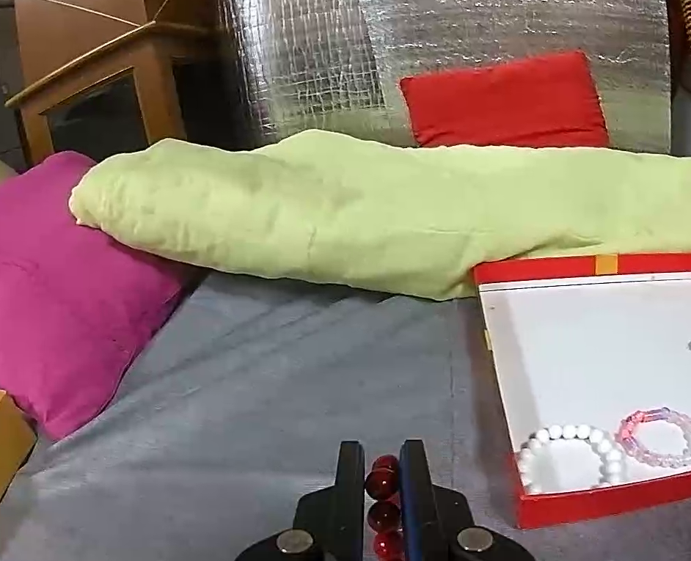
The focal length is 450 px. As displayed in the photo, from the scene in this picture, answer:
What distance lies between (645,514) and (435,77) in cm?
89.9

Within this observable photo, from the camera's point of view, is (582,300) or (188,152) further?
(188,152)

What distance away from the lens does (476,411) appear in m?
0.291

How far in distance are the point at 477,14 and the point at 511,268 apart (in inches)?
28.35

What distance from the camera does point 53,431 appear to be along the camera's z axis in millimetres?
332

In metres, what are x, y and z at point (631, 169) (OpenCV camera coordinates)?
(0.349, -0.151, 0.468)

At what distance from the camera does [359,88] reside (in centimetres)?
95.3

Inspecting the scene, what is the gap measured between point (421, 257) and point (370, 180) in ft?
0.449

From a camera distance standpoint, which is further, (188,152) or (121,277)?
(188,152)

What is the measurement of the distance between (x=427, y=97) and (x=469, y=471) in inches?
32.49

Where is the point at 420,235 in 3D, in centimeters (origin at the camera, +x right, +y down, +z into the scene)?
(6.8, -4.2, 40.5)

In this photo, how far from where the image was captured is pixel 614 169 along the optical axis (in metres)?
0.472

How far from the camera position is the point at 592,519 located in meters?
0.190

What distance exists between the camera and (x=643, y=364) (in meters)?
0.283

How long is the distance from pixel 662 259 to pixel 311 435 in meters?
0.386

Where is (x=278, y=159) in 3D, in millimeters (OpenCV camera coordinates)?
(-97, -174, 626)

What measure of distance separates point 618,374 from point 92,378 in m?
0.458

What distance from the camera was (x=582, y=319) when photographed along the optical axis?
35.2 cm

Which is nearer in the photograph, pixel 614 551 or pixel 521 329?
pixel 614 551

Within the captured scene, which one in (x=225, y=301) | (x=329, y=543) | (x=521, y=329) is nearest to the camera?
(x=329, y=543)

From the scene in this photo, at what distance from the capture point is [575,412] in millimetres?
262

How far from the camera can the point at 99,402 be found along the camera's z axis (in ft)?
1.214

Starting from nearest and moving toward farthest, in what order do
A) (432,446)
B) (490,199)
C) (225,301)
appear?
1. (432,446)
2. (490,199)
3. (225,301)
